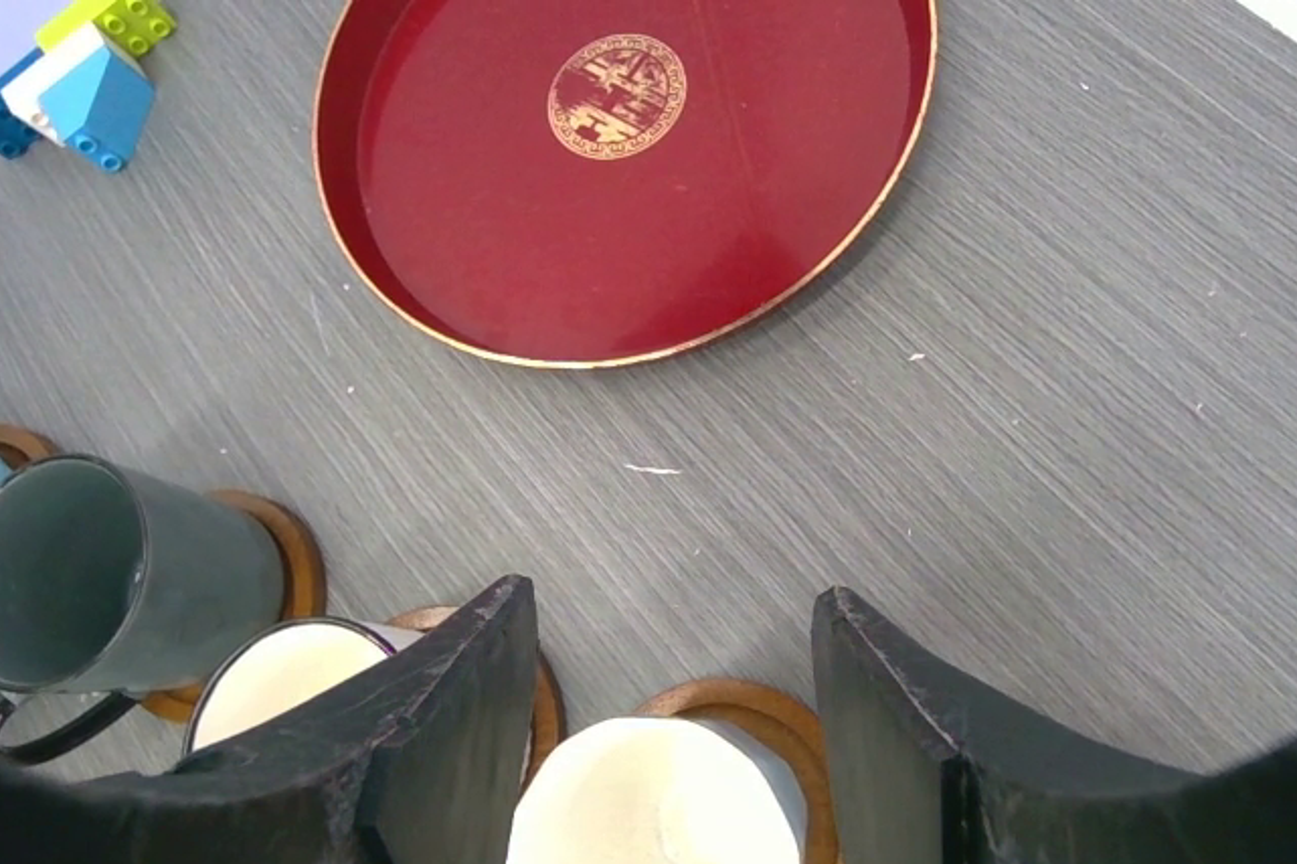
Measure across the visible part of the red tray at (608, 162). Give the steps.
Real span: about 27.6 cm
Edges: (320, 184), (893, 184)
Apparent span = 893 - 320 = 573 px
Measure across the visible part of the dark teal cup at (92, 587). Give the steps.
Real span: about 9.8 cm
Edges: (30, 466), (146, 691)
Apparent span = sqrt((146 - 30)^2 + (691 - 466)^2) = 253 px
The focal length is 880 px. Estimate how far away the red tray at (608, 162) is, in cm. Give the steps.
Depth = focal length * real span / apparent span = 880 * 27.6 / 573 = 42.4 cm
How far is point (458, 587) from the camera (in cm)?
39.3
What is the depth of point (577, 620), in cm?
37.8
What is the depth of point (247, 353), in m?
0.444
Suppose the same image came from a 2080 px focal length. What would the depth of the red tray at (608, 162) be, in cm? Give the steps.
Depth = focal length * real span / apparent span = 2080 * 27.6 / 573 = 100.2 cm
